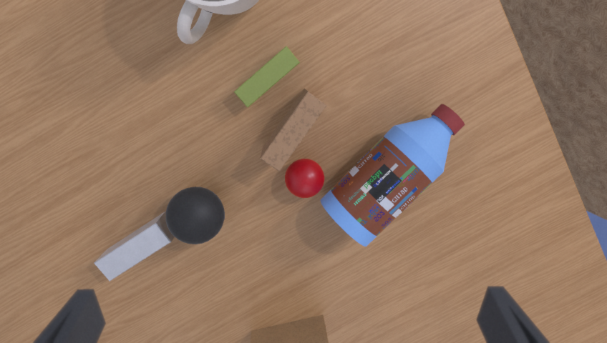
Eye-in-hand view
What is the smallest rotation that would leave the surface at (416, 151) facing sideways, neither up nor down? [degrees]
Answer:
70°
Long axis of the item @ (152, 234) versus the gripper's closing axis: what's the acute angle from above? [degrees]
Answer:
33°
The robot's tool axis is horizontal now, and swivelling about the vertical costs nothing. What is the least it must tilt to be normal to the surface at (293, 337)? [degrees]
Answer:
0°
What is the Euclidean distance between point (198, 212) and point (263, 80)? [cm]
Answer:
14 cm
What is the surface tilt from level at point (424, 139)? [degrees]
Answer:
41°
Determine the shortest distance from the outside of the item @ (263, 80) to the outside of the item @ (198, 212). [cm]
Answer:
9 cm
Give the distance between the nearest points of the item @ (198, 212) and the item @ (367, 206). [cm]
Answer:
10 cm
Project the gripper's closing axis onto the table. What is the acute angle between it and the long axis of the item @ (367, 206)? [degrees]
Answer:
47°
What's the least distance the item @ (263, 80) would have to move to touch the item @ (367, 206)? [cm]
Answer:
11 cm
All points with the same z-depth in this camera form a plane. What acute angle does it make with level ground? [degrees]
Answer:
14°
